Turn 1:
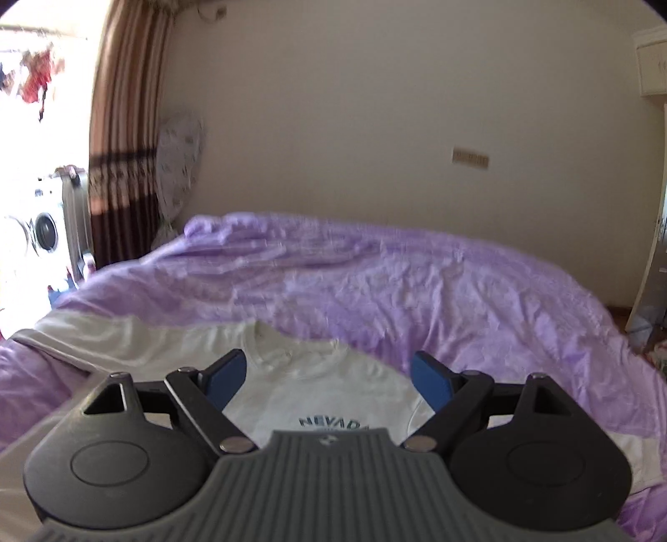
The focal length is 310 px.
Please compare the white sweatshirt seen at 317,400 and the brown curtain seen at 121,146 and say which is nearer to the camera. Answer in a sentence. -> The nearer to the camera, of the white sweatshirt seen at 317,400 and the brown curtain seen at 121,146, is the white sweatshirt.
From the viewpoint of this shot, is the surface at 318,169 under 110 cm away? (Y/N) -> N.
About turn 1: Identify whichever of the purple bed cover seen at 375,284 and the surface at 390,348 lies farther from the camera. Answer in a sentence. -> Comparing the surface at 390,348 and the purple bed cover seen at 375,284, the more distant object is the purple bed cover seen at 375,284.
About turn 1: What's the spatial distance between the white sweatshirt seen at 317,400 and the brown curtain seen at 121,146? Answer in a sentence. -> Going straight from the white sweatshirt seen at 317,400 to the brown curtain seen at 121,146 covers 173.3 cm.
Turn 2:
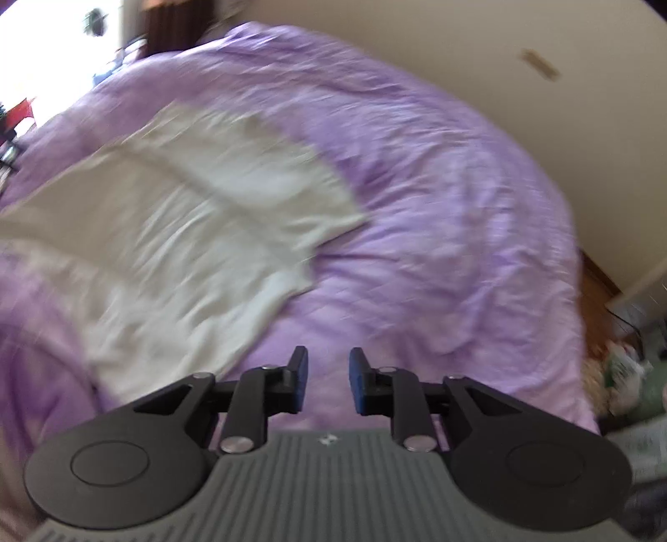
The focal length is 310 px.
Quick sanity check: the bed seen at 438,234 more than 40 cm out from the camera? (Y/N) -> Y.
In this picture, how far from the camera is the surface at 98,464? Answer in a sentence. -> Looking through the camera, the surface at 98,464 is about 4.1 cm away.
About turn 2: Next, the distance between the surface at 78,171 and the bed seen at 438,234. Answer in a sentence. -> As the crow flies, the surface at 78,171 to the bed seen at 438,234 is 71.2 cm.
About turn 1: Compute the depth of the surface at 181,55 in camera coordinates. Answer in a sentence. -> The z-distance from the camera to the surface at 181,55 is 165.9 cm.
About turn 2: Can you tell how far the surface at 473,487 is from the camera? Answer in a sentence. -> The z-distance from the camera to the surface at 473,487 is 4.2 cm.
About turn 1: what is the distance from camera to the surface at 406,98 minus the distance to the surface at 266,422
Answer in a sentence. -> Along the optical axis, the surface at 406,98 is offset behind the surface at 266,422 by 129.3 cm.
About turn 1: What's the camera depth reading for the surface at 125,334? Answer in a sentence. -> From where the picture was taken, the surface at 125,334 is about 48.0 cm away.
